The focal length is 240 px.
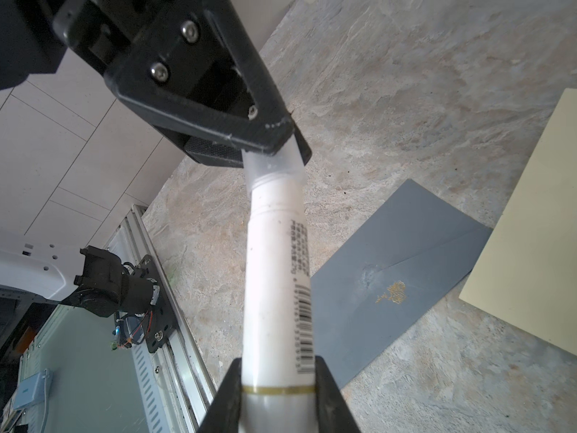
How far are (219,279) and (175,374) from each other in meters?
0.15

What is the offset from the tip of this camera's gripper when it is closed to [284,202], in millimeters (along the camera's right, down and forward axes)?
(6, -61, 3)

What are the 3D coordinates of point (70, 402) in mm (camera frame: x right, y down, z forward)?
(-469, 373, 462)

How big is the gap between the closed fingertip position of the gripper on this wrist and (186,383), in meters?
0.35

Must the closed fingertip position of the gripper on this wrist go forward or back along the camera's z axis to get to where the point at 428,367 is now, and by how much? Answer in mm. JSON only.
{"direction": "forward", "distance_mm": 139}

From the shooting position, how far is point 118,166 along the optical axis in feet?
1.96

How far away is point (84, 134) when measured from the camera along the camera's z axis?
0.53m

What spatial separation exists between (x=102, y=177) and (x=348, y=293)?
2.116 feet

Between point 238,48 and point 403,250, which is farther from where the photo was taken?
point 403,250

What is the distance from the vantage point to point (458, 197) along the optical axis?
27.9 cm

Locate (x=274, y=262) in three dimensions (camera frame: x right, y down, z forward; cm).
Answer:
(-0.5, 1.5, 8.2)

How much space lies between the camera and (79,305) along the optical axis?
34.3cm

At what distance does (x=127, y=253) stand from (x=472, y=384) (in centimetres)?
67.2

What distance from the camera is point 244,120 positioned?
102 mm

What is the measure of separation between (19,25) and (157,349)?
420 mm

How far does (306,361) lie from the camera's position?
0.07 metres

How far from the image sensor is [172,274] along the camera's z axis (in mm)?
464

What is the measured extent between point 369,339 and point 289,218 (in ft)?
0.74

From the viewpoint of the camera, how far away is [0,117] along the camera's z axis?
44.6 centimetres

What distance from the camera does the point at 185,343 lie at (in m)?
0.38

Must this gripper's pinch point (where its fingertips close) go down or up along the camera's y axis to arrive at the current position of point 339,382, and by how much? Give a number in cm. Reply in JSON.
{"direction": "down", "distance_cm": 11.0}

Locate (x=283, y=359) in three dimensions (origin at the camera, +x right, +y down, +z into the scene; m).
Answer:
(-0.002, 0.040, 0.070)

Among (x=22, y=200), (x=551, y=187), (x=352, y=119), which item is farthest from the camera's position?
(x=22, y=200)

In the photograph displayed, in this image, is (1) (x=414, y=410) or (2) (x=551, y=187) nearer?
(1) (x=414, y=410)

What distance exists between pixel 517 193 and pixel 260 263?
0.936ft

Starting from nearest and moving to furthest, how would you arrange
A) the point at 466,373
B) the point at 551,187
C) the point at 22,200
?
the point at 466,373
the point at 551,187
the point at 22,200

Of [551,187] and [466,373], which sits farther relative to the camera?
[551,187]
